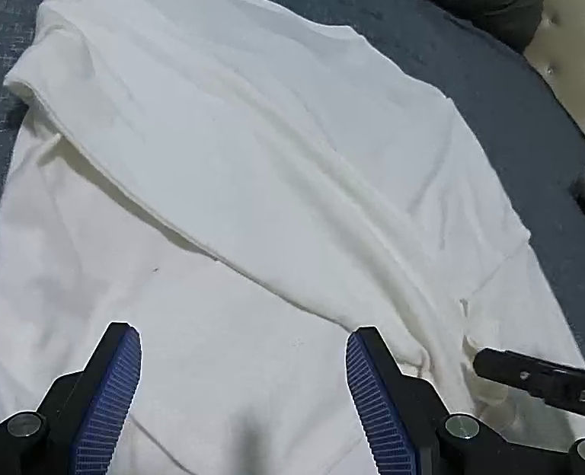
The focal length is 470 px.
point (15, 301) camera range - 16.1 cm.
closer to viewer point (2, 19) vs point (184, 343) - Point (184, 343).
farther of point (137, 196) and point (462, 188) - Point (462, 188).
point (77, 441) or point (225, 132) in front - Point (77, 441).
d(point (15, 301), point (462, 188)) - 40.6 cm.
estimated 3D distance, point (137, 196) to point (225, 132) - 8.2 cm.
